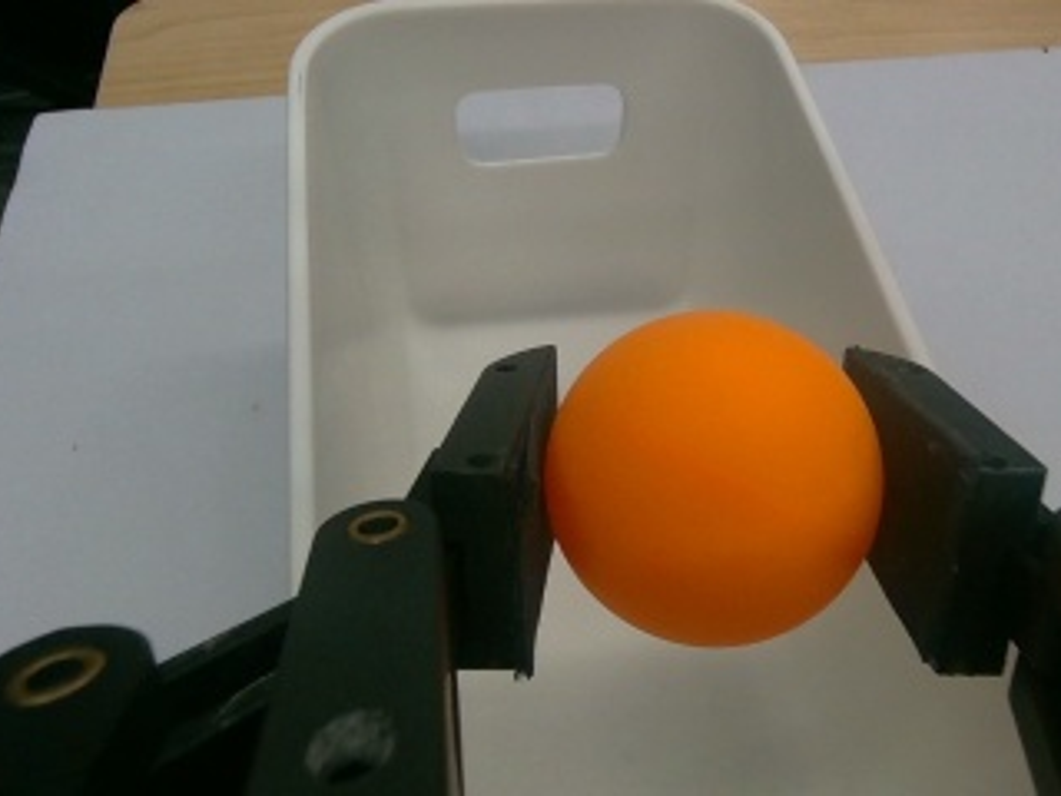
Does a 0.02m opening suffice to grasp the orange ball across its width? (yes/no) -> no
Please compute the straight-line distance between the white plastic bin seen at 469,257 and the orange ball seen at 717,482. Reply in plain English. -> The estimated distance from the orange ball seen at 717,482 to the white plastic bin seen at 469,257 is 0.146m.
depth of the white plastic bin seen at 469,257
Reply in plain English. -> The camera's distance to the white plastic bin seen at 469,257 comes out to 0.206m.
